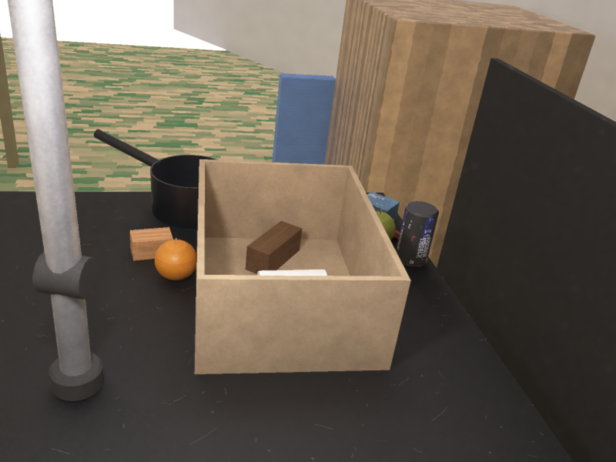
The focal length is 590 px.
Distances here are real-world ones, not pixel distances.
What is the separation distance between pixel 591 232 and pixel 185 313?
2.398ft

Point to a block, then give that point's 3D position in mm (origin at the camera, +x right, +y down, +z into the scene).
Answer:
(273, 248), at (-64, 32, 1101)

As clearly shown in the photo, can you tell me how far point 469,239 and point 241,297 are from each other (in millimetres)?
843

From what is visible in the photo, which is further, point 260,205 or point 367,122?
point 367,122

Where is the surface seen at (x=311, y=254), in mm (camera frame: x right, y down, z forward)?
(7, 47, 1196)

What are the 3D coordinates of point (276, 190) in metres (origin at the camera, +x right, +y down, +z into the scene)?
(-0.062, -0.080, 1.178)

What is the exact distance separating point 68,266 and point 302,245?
580 millimetres

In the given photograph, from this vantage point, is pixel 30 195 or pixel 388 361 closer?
pixel 388 361

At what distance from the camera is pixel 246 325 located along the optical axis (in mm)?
843

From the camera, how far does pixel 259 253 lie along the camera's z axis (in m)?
1.089

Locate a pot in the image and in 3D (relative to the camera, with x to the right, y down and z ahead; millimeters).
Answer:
(172, 172), at (-304, -132, 1329)

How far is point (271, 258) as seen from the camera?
1093 millimetres

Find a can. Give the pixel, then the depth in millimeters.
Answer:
(416, 233), 1156 millimeters

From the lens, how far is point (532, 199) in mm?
1237

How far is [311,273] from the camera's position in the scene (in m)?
0.924

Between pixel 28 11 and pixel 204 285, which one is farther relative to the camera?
pixel 204 285

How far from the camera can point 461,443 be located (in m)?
0.817

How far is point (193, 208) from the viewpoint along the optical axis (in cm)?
121.4

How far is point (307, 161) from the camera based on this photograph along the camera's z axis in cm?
287.1

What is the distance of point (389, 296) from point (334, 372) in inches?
6.12
